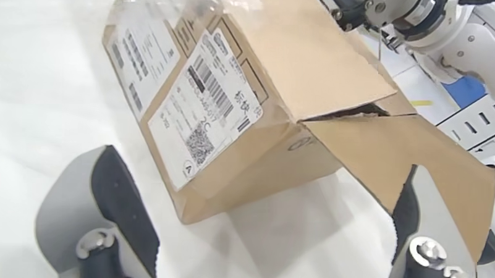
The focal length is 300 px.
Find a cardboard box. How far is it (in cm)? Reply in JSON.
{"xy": [247, 106], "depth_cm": 20.1}
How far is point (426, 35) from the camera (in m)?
0.318
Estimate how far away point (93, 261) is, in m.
0.073
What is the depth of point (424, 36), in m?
0.318
